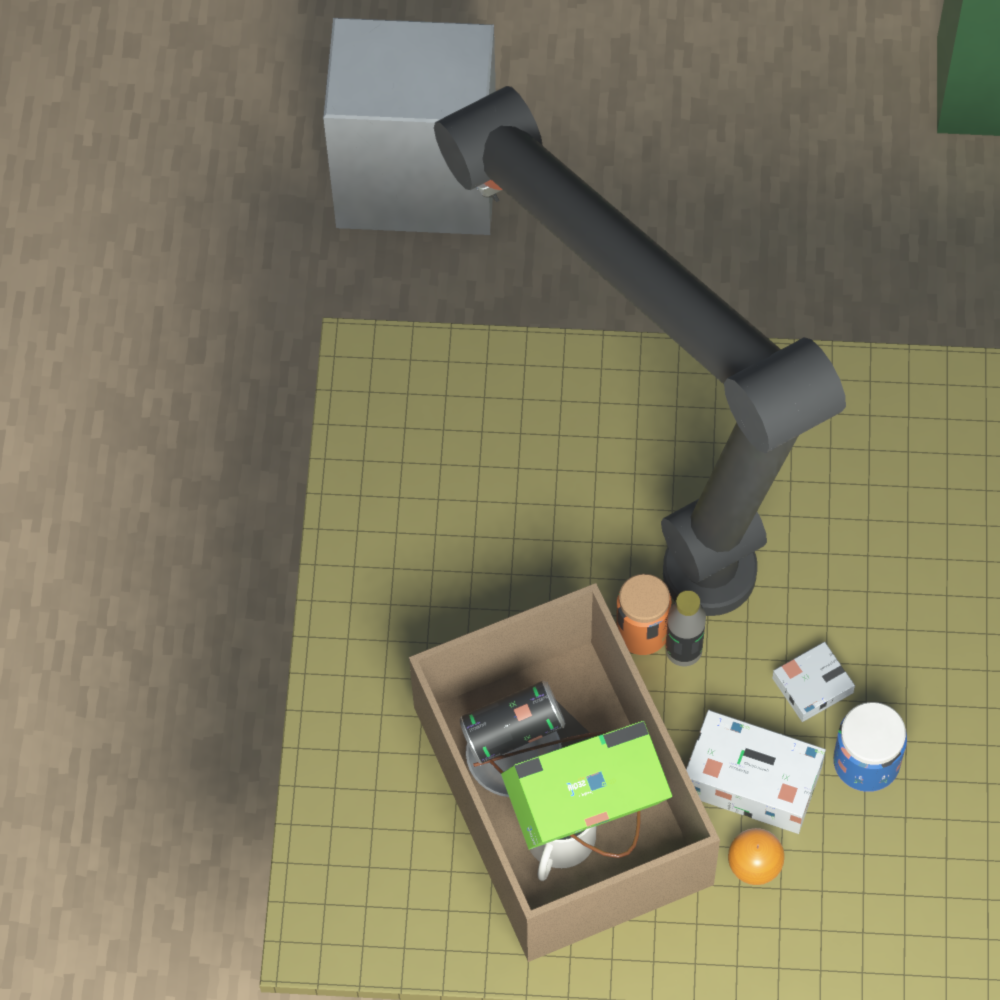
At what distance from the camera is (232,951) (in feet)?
16.464

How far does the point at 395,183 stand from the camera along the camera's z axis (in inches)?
213.24

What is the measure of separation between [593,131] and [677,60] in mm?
204

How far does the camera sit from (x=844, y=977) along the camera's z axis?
13.781 ft

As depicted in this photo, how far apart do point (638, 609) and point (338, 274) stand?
4.618 ft

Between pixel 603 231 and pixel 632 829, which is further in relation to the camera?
pixel 632 829

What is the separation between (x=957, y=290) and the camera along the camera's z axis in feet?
18.028

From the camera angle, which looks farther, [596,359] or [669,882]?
[596,359]

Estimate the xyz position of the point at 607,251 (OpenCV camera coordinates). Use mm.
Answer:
(128, -296, 3947)

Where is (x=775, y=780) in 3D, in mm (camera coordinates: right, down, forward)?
(353, 359, 4246)

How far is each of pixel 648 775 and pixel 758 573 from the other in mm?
423

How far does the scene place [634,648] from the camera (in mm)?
4374

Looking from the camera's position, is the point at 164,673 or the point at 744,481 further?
the point at 164,673

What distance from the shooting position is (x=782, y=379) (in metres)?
3.734

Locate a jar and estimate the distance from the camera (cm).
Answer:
(870, 747), 422.0 cm

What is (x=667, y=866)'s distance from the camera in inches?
161.74

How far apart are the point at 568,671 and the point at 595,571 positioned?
0.496 ft

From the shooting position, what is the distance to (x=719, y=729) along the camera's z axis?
4277 millimetres
